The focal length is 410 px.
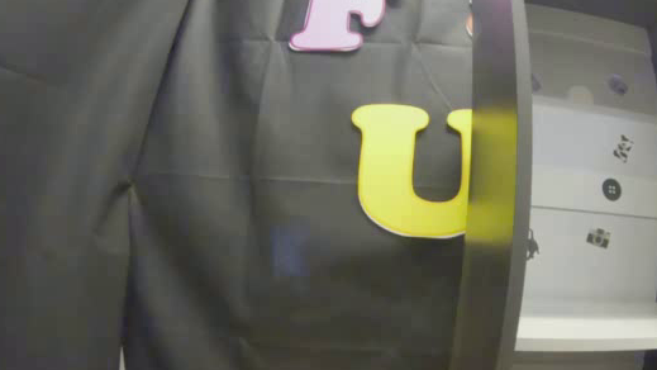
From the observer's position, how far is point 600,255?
0.575m

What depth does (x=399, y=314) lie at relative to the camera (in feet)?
2.635

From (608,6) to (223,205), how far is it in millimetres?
974

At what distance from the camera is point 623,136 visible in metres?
0.605

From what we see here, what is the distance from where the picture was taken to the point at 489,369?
341 millimetres

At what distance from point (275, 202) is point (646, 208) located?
768 mm

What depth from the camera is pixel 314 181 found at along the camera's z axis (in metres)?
0.901

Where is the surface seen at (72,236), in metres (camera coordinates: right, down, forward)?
(-0.562, 0.106, 0.753)

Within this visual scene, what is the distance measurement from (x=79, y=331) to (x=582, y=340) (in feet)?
3.042

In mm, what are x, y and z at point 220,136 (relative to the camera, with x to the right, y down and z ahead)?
(-264, -139, 965)

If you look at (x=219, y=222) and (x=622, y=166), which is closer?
(x=622, y=166)

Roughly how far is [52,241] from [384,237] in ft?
2.348

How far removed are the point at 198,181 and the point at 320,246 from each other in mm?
348

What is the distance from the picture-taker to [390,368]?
785mm

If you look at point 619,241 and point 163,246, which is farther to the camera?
point 163,246

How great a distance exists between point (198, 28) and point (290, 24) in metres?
0.272

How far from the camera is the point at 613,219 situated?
0.580 metres

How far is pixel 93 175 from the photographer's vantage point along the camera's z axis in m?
0.823

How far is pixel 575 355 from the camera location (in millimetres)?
538

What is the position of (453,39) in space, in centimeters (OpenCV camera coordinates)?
(32.0, -44.9, 98.4)
